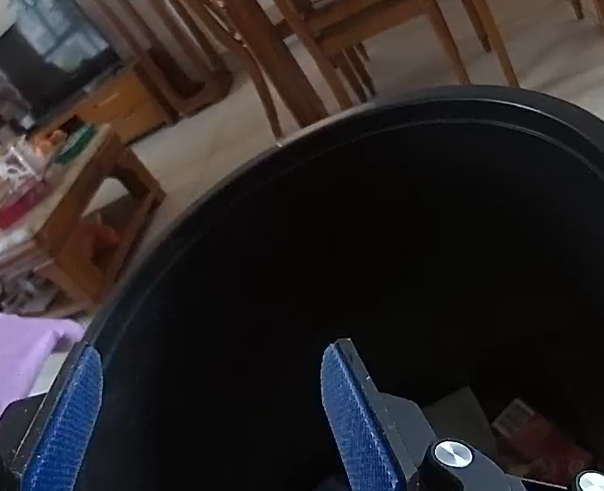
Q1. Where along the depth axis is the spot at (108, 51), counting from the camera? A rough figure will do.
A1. About 3.2 metres.

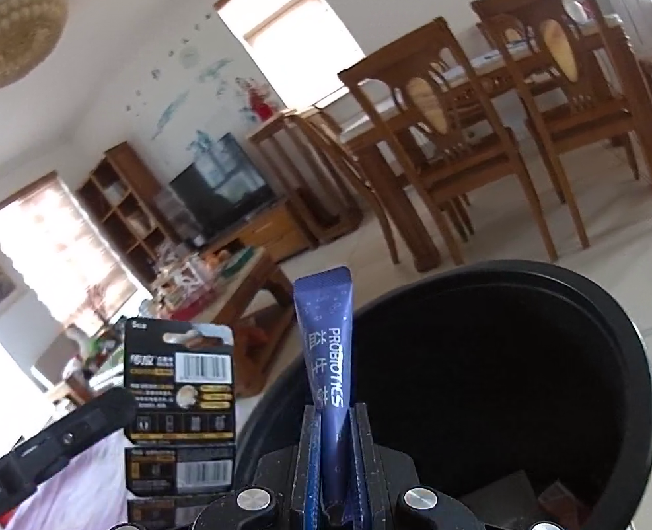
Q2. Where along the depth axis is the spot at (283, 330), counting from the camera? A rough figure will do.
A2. About 2.4 metres.

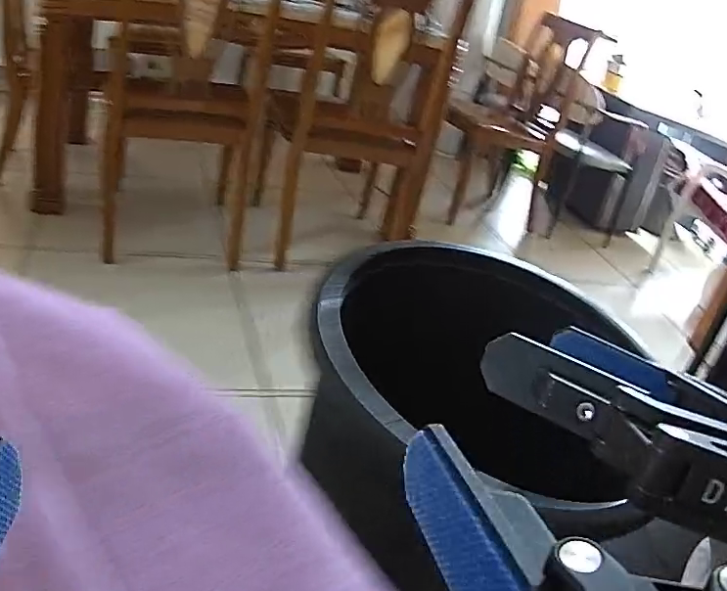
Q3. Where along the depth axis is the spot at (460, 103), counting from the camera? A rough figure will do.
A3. About 2.9 metres.

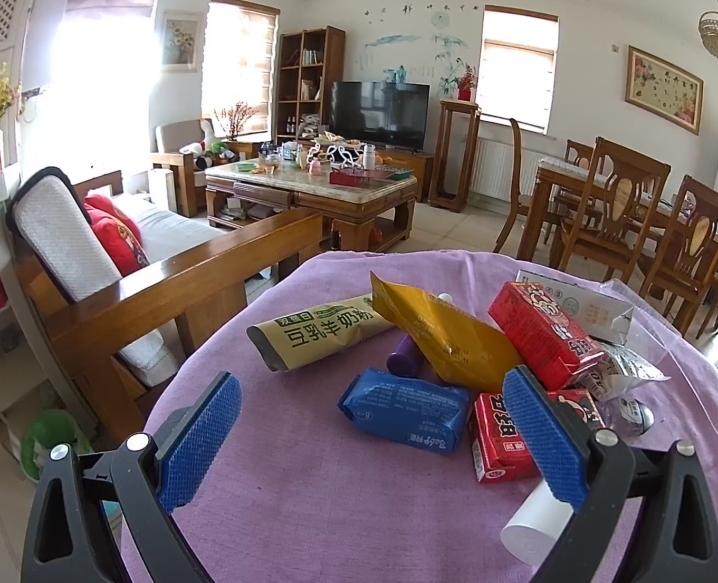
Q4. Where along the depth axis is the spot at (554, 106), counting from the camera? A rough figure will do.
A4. About 2.6 metres.

